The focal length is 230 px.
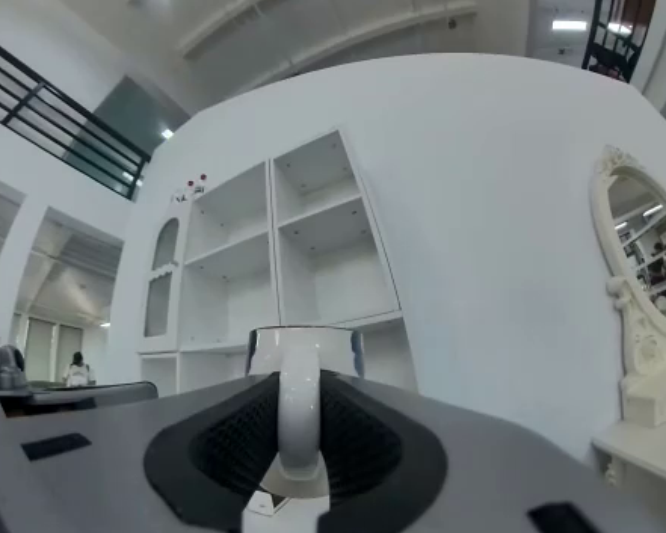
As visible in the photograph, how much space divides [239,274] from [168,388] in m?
0.556

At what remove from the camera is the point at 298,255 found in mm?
741

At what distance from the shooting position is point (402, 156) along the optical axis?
0.878 m

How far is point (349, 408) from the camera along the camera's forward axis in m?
0.080

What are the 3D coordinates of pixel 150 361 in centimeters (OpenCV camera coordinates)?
(-71.1, 39.2, 69.9)

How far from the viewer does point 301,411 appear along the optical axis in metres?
0.094

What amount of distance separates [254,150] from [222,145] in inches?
17.06

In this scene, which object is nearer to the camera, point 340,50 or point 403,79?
point 403,79

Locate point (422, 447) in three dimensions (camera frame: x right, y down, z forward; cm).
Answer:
(2.4, 4.7, 5.0)

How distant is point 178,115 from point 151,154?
3.993 ft

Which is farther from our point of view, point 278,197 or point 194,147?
point 194,147

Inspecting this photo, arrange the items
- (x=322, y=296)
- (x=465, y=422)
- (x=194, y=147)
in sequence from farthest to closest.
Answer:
(x=194, y=147) → (x=322, y=296) → (x=465, y=422)

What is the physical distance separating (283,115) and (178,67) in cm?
405.3

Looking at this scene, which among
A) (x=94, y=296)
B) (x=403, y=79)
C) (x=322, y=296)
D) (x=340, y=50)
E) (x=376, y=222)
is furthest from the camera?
(x=340, y=50)

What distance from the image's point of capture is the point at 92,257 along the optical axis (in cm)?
169.2

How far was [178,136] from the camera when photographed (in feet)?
6.765

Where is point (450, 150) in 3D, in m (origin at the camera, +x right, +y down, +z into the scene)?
(0.485, -0.459, 0.816)

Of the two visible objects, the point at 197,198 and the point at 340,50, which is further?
the point at 340,50

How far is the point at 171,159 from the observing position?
72.52 inches

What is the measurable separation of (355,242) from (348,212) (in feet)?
0.637

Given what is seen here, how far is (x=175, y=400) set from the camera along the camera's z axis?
0.062 metres

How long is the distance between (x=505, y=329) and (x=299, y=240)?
0.687 m

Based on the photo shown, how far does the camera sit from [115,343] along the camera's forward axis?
4.036 ft
